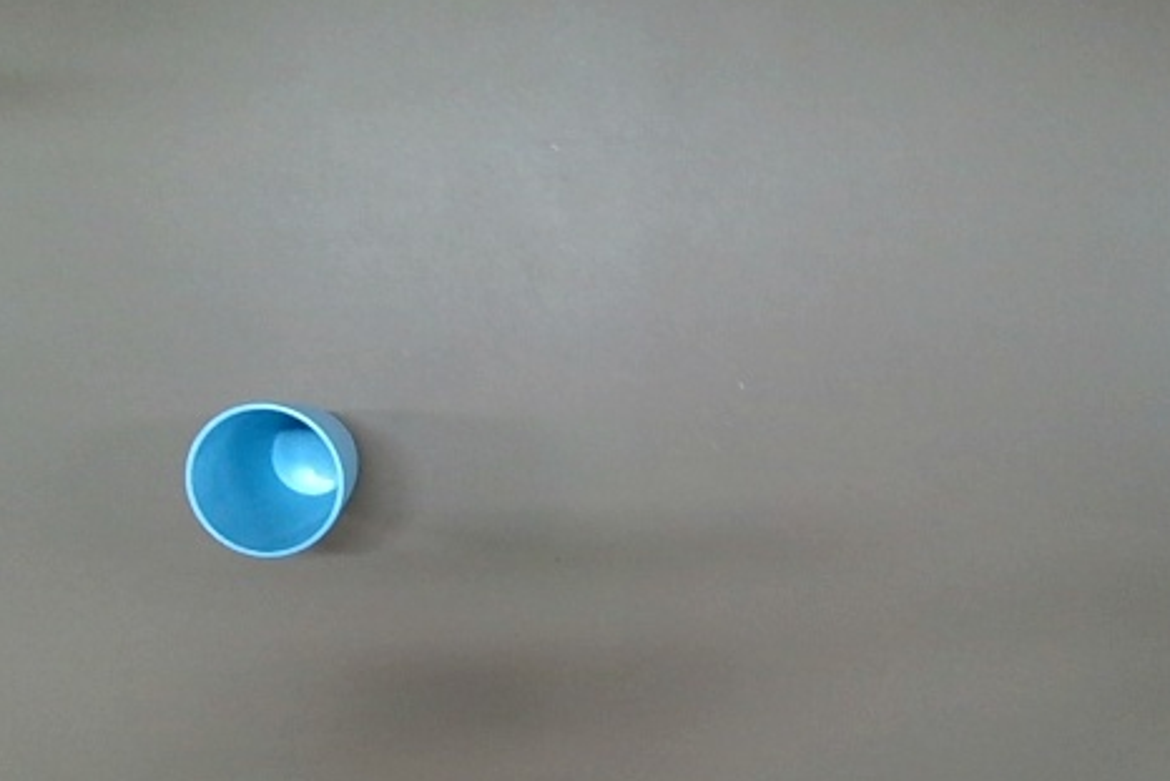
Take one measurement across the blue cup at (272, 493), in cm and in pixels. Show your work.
Real size ≈ 8.8 cm
Edges: (272, 405), (272, 556)
Size in the image = 556 − 405 = 151 px
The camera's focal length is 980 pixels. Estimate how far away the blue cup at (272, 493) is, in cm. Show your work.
Distance from the camera = focal length × real size / size in the image = 980 × 8.8 / 151 = 57.1 cm
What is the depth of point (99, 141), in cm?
54.4
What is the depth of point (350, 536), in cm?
60.2
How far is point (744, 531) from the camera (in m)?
0.608
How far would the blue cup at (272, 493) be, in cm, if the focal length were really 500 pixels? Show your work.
Distance from the camera = focal length × real size / size in the image = 500 × 8.8 / 151 = 29.1 cm
